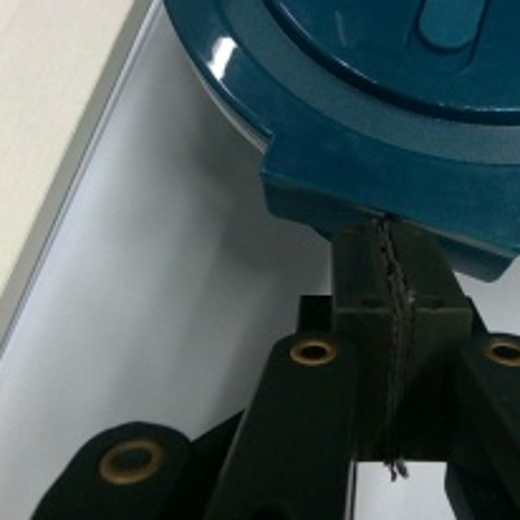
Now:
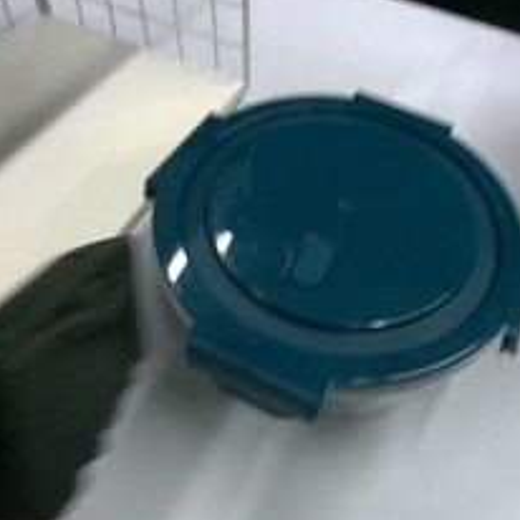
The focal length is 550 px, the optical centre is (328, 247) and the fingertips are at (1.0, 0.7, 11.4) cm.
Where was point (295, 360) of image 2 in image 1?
[455, 185]
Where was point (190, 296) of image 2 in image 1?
[253, 100]
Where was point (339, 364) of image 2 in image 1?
out of view
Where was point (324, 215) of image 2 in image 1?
out of view
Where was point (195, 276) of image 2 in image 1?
[253, 63]
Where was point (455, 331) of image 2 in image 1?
out of view
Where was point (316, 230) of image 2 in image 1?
out of view
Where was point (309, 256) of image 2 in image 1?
out of view
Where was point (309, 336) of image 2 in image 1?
[467, 140]
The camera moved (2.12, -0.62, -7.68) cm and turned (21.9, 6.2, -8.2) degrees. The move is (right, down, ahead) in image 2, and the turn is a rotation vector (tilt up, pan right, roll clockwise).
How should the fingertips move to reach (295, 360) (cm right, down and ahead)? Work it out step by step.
Match in image 1: (455, 185)
Lens distortion: small
Without the rotation = (455, 185) rotated by (-21.9, -6.2, 8.2) degrees = (389, 413)
Parallax in x = 389 - 295 = 94 px
Pixels from centre = 389 - 328 = 61 px
Depth = (focal length * move right - pixels from centre * move ahead) / parallax = (550 * 2.12 - 61 * (-7.68)) / 94 = (1166 - (-468.48)) / 94 = 1634.48 / 94 = 17.4 cm
Right of the camera = (x - centre x) * depth / focal length = (295 - 328) * 17.4 / 550 = -1.0 cm
Down from the camera = (y - centre y) * depth / focal length = (360 - 247) * 17.4 / 550 = 3.6 cm
Offset = (right, down, depth) - fingertips = (-1.0, 3.6, 17.4) - (1.0, 0.7, 11.4) = (-2.0, 2.9, 6.0) cm
Between the fingers? no
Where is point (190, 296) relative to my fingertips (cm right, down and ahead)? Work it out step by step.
Match in image 1: (253, 100)
Lens distortion: small
Without the rotation = (253, 100) rotated by (-21.9, -6.2, 8.2) degrees = (201, 299)
Parallax in x = 201 - 190 = 11 px
Pixels from centre = 201 - 328 = -127 px
Depth = (focal length * move right - pixels from centre * move ahead) / parallax = (550 * 2.12 - (-127) * (-7.68)) / 11 = (1166 - 975.36) / 11 = 190.64 / 11 = 17.3 cm
Right of the camera = (x - centre x) * depth / focal length = (190 - 328) * 17.3 / 550 = -4.3 cm
Down from the camera = (y - centre y) * depth / focal length = (296 - 247) * 17.3 / 550 = 1.5 cm
Offset = (right, down, depth) - fingertips = (-4.3, 1.5, 17.3) - (1.0, 0.7, 11.4) = (-5.3, 0.8, 5.9) cm
Between the fingers? no
